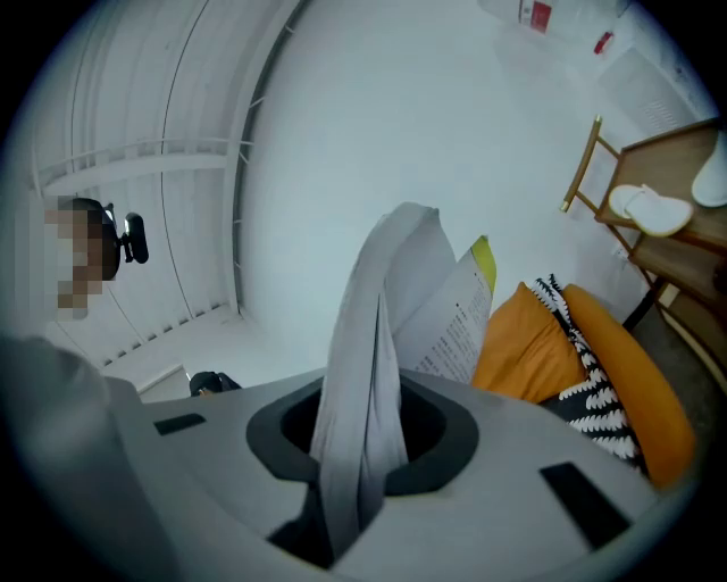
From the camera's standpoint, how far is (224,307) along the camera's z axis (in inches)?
79.74

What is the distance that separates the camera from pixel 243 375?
1.603 metres

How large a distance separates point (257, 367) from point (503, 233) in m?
2.493

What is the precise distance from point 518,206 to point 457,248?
28.0 cm

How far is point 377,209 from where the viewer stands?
0.653 m

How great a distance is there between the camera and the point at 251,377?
162.8cm

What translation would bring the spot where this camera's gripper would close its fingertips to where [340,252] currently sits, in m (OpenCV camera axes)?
(-0.118, -0.202, 0.711)

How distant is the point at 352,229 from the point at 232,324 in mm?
2262

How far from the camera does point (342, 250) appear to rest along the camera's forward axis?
80.5 cm

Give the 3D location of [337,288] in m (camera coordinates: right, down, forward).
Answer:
(-0.153, 0.025, 0.927)

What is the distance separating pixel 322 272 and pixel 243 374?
1.770 m

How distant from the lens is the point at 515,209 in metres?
0.468

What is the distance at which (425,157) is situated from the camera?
1.663ft

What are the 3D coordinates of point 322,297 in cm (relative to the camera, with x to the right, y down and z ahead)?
(-26.5, 8.2, 101.4)

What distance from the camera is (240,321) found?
6.618ft

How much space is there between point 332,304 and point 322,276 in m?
0.175

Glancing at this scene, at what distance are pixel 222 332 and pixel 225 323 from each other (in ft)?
0.471

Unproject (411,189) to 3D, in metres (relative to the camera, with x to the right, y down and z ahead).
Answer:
(0.169, -0.348, 0.575)

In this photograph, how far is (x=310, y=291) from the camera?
3.397 ft
